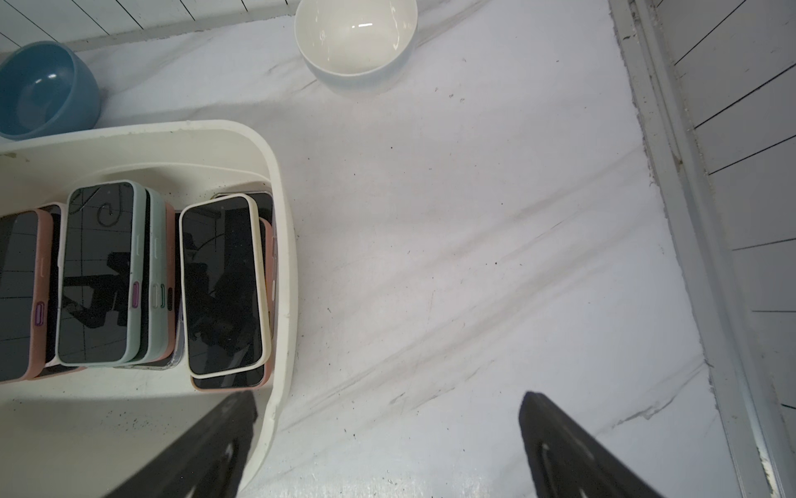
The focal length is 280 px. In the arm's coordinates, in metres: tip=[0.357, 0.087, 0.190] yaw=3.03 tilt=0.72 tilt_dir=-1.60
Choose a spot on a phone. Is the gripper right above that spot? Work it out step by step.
Phone: at (225, 308)
Going straight down, the gripper lands at: (402, 357)
Gap right in the image ≈ -0.156 m
Gap up in the image ≈ 0.039 m
Image right, in the arm's axes = (cos(yaw), sin(yaw)) = (cos(3.03), sin(3.03)) = (-0.994, 0.111)
Image up, in the arm's axes = (-sin(yaw), cos(yaw)) = (-0.111, -0.994)
Move = gap right × image right + gap up × image up = -0.156 × (-0.994, 0.111) + 0.039 × (-0.111, -0.994) = (0.151, -0.056) m
Target = tip + move = (0.357, 0.087) + (0.151, -0.056) = (0.508, 0.031) m
Length of the move = √(0.151² + (-0.056)²) = 0.161 m
Lined up (within 0.02 m)? 0.161 ≥ 0.02, so no
